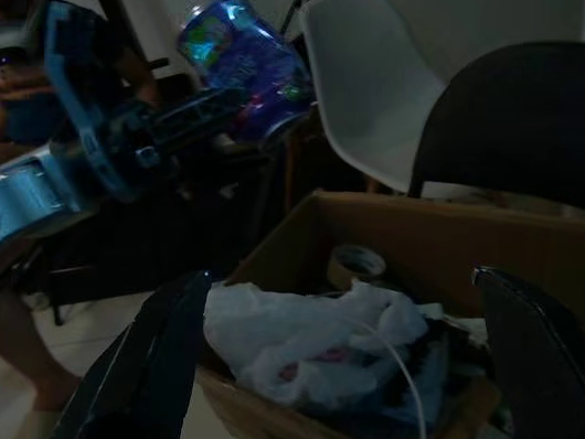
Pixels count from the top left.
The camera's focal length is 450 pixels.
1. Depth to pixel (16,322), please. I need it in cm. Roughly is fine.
110 cm
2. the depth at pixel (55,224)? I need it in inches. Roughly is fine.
12 in
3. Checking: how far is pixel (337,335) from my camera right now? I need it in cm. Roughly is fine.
44 cm
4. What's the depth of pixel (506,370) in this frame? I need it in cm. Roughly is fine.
9 cm
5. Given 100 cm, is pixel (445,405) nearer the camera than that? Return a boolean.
True
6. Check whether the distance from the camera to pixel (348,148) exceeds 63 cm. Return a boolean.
True
